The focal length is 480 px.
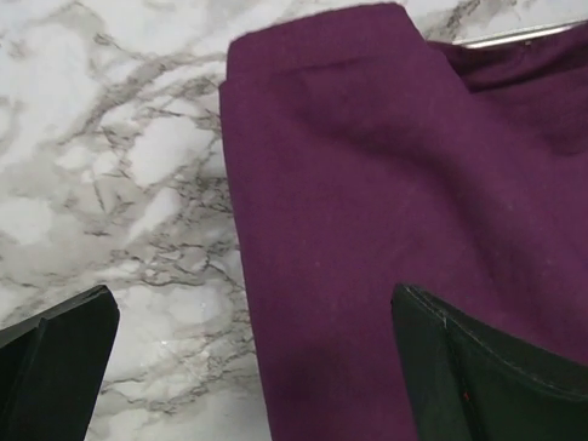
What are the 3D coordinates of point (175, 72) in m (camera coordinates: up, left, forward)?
(0.099, 0.080, 0.318)

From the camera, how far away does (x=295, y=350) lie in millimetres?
210

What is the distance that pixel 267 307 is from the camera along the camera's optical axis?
0.700ft

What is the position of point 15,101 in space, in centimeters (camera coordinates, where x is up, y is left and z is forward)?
(8.1, 18.9, 31.4)

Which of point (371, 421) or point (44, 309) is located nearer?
point (371, 421)

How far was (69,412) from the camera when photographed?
11.1 centimetres

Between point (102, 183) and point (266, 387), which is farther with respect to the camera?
point (102, 183)

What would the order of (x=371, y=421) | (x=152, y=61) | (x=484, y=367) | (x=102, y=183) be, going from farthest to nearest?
(x=152, y=61) → (x=102, y=183) → (x=371, y=421) → (x=484, y=367)

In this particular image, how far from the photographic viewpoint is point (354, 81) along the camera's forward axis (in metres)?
0.23

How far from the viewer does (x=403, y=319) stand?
0.458 feet

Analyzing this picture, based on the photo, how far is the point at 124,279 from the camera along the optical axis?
28.1cm

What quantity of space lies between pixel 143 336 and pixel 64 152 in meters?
0.13

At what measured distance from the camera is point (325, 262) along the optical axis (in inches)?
8.55

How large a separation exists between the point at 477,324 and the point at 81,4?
1.135 feet

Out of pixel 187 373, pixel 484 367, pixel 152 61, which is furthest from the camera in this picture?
pixel 152 61

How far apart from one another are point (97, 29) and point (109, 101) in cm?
5.7

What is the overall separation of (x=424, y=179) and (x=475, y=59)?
7.6cm

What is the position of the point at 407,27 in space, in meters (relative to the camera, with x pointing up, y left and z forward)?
(0.090, -0.053, 0.225)

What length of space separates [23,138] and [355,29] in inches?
8.87

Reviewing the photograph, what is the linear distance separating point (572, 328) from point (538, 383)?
0.18m

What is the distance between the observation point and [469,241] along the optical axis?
225mm

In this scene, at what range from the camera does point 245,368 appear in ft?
0.88

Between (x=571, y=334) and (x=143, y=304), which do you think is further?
(x=143, y=304)
